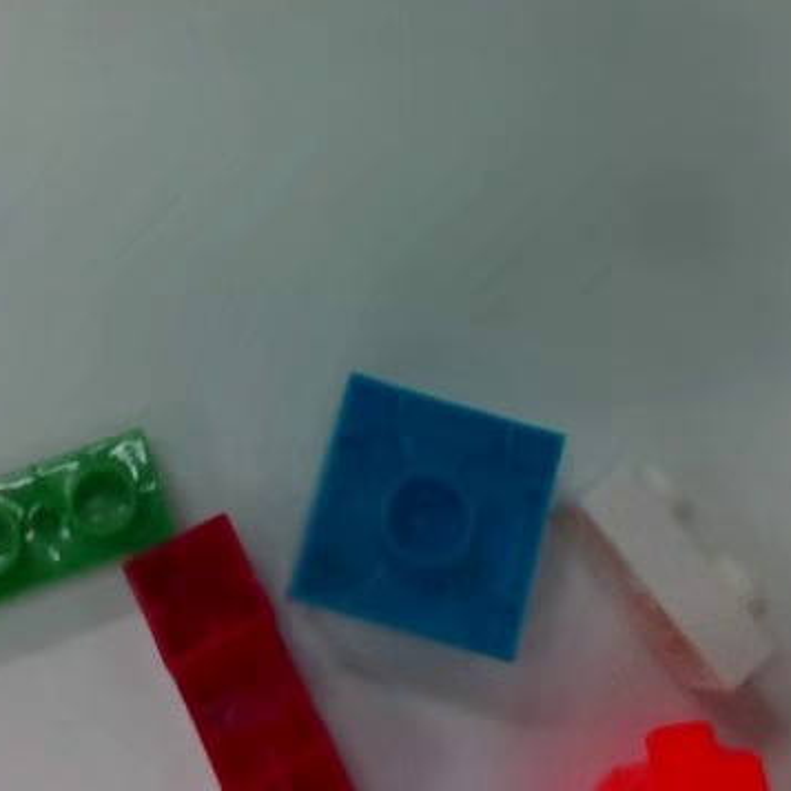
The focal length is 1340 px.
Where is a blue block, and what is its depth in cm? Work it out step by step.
Location: (428, 510)
Edge pixels: (316, 485), (540, 549)
Apparent size = √((540 − 316)² + (549 − 485)²) = 233 px
True size ≈ 3.2 cm
Distance from the camera = focal length × true size / apparent size = 1340 × 3.2 / 233 = 18.4 cm
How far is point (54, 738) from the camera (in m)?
0.181
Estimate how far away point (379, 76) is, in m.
0.210
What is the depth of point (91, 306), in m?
0.196
